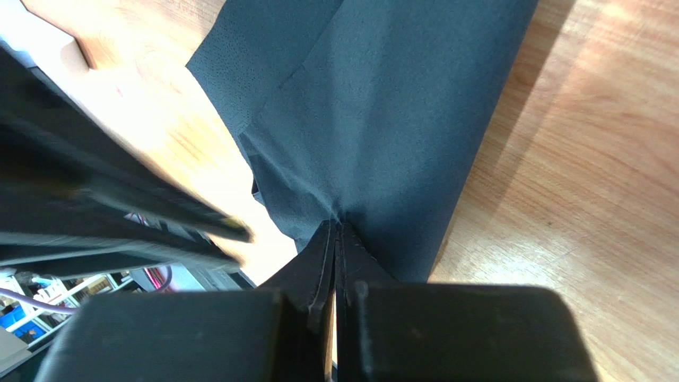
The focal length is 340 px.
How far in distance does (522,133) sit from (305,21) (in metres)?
0.08

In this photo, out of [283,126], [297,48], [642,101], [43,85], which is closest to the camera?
[642,101]

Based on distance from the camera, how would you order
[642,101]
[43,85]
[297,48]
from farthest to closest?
[297,48], [43,85], [642,101]

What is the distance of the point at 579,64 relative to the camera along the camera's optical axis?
7.1cm

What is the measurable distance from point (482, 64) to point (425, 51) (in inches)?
0.62

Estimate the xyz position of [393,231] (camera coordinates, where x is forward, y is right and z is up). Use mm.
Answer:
(130, 22, -16)

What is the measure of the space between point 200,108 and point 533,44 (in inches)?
7.22

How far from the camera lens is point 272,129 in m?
0.15

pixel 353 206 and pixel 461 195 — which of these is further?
pixel 353 206

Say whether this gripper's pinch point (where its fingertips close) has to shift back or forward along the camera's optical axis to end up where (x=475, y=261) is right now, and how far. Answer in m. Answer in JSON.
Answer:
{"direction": "back", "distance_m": 0.031}

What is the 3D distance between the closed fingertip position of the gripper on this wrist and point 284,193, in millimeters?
33

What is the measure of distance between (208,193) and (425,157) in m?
0.21

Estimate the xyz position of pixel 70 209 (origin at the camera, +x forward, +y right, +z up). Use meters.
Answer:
(0.099, -0.077, -0.006)

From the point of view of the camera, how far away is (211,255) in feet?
0.42

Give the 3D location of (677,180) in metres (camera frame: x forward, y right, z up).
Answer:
(0.070, 0.071, 0.002)

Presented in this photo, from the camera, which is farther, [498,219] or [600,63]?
[498,219]

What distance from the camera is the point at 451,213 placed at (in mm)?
112

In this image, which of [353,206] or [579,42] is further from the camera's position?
[353,206]

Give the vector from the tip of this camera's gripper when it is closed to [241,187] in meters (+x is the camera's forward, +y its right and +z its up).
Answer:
(0.074, -0.061, 0.019)

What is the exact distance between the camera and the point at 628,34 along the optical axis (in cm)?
6.4

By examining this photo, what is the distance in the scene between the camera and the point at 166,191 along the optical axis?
0.12 meters

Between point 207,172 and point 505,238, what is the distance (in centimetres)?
21.1

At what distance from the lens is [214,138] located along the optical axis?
21.4cm

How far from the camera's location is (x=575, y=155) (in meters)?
0.08

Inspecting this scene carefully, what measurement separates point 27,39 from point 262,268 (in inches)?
13.33

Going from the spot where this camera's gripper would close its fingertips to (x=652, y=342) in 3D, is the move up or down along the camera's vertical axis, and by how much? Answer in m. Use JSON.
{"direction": "down", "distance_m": 0.024}

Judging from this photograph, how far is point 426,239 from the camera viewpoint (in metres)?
0.12
